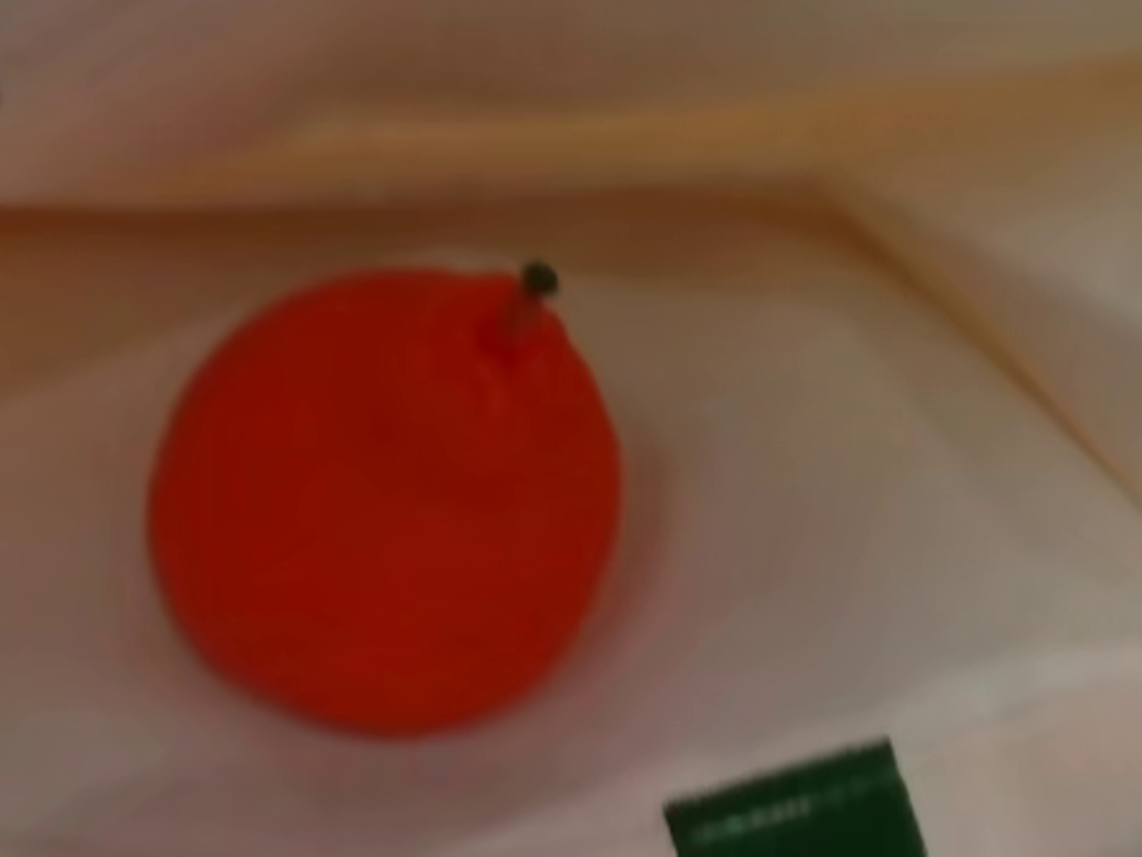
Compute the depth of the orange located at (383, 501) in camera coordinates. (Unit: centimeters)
25.9
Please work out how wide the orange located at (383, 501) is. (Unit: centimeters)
8.5
